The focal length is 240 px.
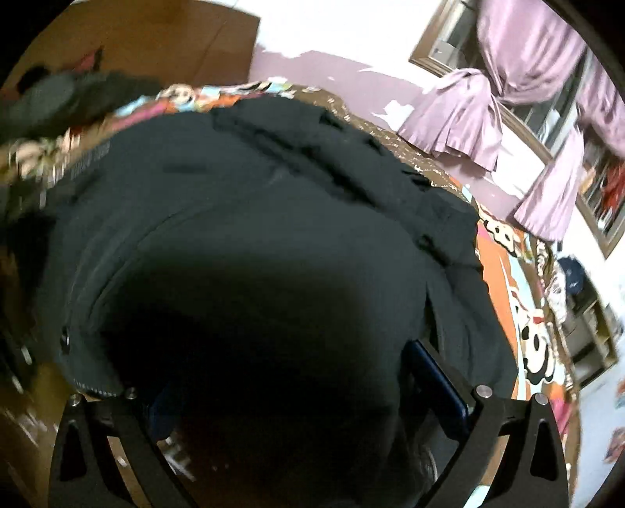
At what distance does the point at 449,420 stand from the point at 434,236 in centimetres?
24.8

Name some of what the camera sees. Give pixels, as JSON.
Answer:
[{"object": "headboard", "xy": [164, 43]}]

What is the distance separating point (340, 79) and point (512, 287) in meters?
1.225

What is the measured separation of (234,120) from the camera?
300 millimetres

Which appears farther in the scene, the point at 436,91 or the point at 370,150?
the point at 436,91

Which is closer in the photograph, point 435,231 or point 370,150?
point 435,231

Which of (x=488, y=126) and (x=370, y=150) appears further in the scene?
(x=488, y=126)

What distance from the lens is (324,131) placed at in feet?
1.023

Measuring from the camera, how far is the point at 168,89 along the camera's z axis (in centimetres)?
54.6

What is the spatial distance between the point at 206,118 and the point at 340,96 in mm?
1063

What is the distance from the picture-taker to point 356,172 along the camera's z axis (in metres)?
0.275

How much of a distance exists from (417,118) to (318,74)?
0.579 meters

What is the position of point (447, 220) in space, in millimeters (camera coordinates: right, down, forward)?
(209, -78, 313)

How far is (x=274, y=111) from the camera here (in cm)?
35.0

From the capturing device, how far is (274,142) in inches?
11.13

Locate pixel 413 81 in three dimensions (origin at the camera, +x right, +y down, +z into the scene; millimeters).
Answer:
(513, -937, 813)

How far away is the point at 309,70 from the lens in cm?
97.8

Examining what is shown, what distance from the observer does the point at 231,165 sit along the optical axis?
0.700 ft
